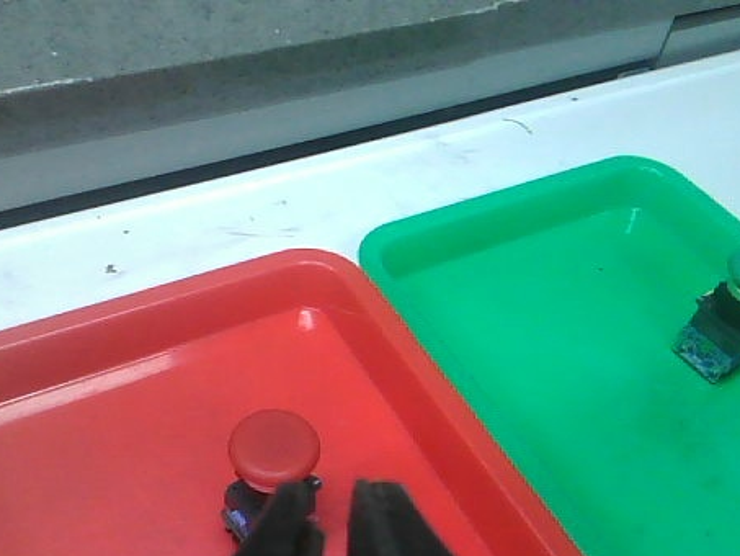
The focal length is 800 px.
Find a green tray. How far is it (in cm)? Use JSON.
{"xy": [711, 499], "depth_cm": 42.6}
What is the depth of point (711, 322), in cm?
47.3
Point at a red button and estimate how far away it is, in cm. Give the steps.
Location: (275, 448)
Opposite edges: (232, 464), (314, 431)
Size in pixels = sqrt((314 - 232)^2 + (464 - 431)^2) = 88 px
Actual size: about 3.7 cm
Distance from the camera = focal length * actual size / size in pixels = 800 * 3.7 / 88 = 33.6 cm
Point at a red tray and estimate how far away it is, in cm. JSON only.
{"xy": [57, 445], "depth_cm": 40.9}
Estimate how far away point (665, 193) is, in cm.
57.5
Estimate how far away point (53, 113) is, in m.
0.470
